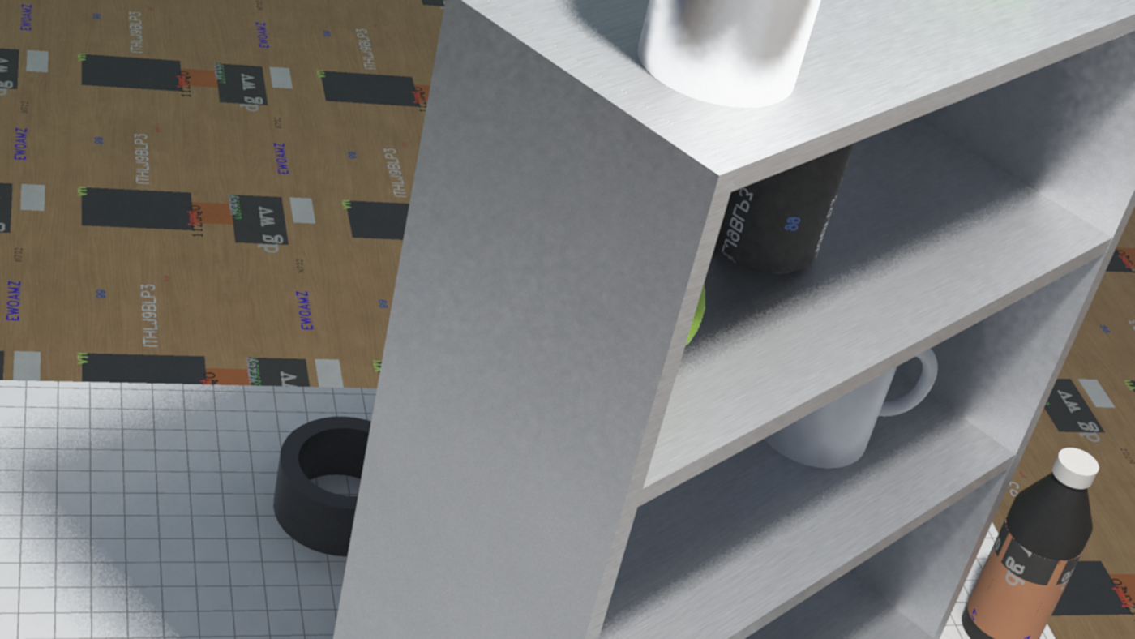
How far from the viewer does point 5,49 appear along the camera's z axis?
3.026 metres

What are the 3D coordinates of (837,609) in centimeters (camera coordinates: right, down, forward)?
(20.5, 22.0, 140.7)

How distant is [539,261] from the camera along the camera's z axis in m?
0.882

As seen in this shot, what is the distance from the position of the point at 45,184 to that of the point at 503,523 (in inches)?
76.82

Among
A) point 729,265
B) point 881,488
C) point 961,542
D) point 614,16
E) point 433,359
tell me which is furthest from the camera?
point 961,542

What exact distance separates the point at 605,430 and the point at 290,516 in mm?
533

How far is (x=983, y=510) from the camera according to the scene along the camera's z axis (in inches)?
52.37

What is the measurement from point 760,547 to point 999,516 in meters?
1.483

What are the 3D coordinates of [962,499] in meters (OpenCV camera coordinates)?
(0.286, 0.131, 1.341)

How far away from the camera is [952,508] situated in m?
1.350

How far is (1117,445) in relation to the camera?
2752mm

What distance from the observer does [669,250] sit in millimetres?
817

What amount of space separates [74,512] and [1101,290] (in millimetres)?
2160

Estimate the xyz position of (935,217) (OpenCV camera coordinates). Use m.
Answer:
(0.231, -0.064, 1.163)

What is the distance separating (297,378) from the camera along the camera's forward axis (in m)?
2.502

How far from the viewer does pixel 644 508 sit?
1172 mm

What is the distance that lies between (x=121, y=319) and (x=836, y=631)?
1418mm

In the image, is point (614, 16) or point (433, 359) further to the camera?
point (433, 359)

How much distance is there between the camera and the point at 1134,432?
2.788 metres

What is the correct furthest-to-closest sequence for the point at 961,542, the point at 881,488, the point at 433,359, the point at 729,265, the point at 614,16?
the point at 961,542 → the point at 881,488 → the point at 729,265 → the point at 433,359 → the point at 614,16

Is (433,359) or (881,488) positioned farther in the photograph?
(881,488)

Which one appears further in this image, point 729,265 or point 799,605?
point 799,605

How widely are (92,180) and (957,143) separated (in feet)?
5.958
